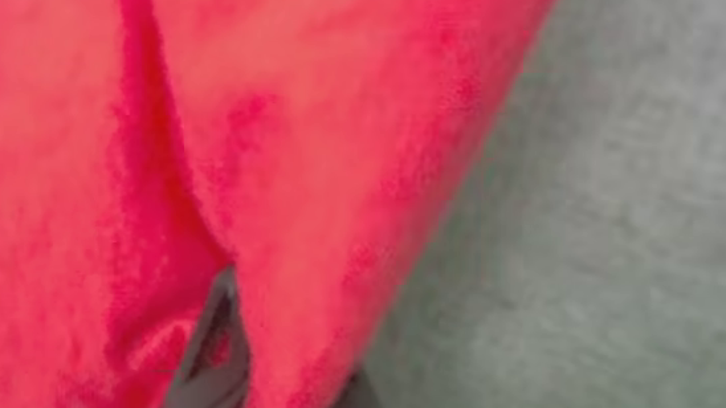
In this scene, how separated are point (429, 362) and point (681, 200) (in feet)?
0.162

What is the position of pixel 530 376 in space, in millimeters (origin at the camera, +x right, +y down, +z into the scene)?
(29, 30, 115)

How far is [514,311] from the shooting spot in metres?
0.117

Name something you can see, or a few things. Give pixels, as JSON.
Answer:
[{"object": "fabric", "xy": [58, 175]}]

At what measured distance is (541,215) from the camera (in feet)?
0.386

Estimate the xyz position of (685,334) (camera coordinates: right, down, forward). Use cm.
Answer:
(5.1, 2.1, 11.0)

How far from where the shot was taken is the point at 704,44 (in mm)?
115

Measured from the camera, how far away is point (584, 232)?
0.379 ft

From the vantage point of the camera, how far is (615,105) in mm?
117

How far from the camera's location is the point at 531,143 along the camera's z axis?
0.393 feet

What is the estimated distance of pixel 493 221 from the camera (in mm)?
120

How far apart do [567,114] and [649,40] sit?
0.017 m

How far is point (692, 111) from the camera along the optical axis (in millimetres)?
114
